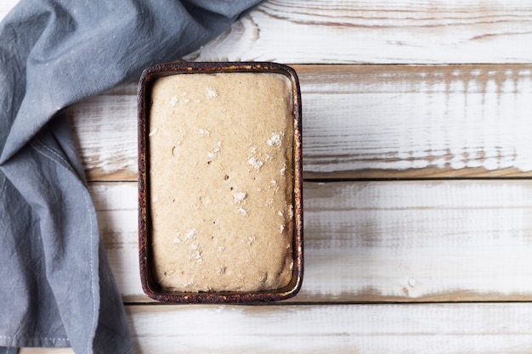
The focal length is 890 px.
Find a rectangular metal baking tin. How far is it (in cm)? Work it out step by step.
Position in the image: (144, 184)
Endpoints: (207, 64), (219, 301)
Apparent span = √((219 - 207)² + (301 - 64)²) = 237 px
Actual span ≈ 21.8 cm
Depth = focal length × actual span / apparent span = 890 × 21.8 / 237 = 81.9 cm
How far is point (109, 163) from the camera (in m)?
0.99
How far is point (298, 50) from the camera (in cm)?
99.3
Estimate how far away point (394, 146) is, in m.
1.00
